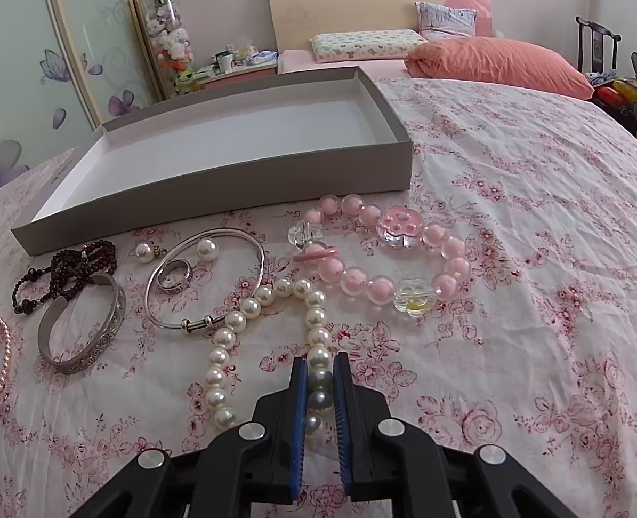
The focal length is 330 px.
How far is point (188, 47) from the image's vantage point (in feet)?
5.468

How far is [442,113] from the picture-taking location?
27.7 cm

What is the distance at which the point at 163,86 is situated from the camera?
1.841 metres

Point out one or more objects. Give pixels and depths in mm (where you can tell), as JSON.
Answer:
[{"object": "pink bead bracelet", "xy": [374, 257]}, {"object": "grey box", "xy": [214, 177], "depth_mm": 180}, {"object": "white pearl necklace", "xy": [236, 321]}, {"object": "thin silver bangle", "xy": [209, 278]}, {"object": "wide silver bangle", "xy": [81, 327]}]

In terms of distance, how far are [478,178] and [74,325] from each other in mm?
278

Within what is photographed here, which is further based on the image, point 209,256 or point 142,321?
point 209,256

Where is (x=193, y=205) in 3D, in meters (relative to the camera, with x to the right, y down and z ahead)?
(-0.078, -0.035, 0.194)

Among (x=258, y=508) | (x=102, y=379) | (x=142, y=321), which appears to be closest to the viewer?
(x=258, y=508)

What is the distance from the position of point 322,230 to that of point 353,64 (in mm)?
1602

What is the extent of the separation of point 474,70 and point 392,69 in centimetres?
55.1

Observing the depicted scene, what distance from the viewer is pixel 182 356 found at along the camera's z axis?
135 mm

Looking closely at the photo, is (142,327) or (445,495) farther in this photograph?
(142,327)

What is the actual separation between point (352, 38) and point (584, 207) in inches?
72.30

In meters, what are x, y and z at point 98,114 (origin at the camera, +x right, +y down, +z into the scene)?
(-1.078, -0.738, 1.246)

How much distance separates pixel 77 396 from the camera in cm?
12.3

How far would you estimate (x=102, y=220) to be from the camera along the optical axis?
0.193m

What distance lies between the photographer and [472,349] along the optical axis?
0.122 metres

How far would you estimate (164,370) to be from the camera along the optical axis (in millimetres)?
131
